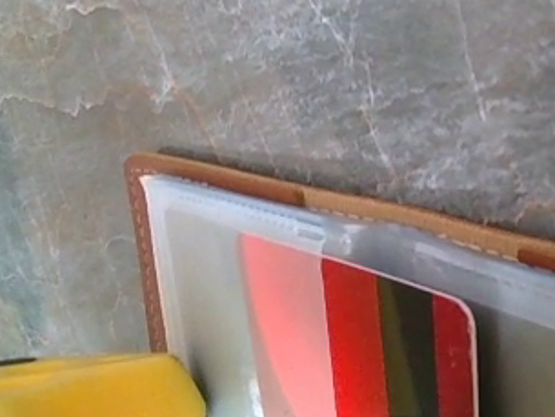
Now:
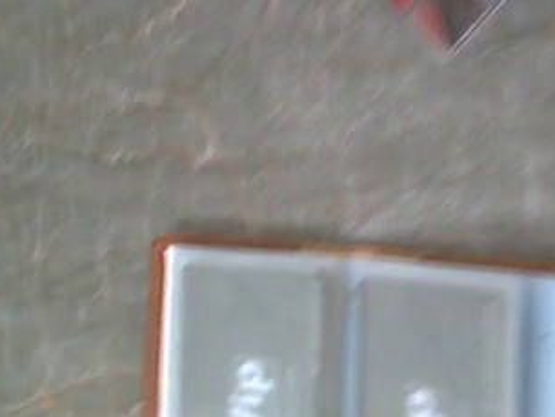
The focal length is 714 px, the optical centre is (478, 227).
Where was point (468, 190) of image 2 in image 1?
out of view
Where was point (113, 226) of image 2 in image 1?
[103, 211]
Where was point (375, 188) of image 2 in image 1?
[415, 113]
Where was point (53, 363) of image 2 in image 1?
hidden
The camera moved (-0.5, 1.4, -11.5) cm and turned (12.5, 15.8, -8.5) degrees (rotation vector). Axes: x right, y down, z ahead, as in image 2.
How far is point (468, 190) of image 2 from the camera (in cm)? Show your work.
Same point in image 1: out of view, so can't triangulate
Depth by eye ≈ 19.8 cm
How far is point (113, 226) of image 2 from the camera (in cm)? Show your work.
Same point in image 1: (103, 211)
Lens distortion: small
Corrected for the turn = (103, 211) rotated by (-12.5, -15.8, 8.5) degrees = (-211, 297)
Disparity in x = -211 − 113 = -324 px
Pixels from centre = -211 − 478 = -689 px
Depth = (focal length × move right − pixels from centre × move ahead) ÷ disparity = (714 × (-0.5) − (-689) × (-11.5)) ÷ (-324) = (-357 − 7923.5) ÷ (-324) = -8280.5 ÷ (-324) = 25.6 cm
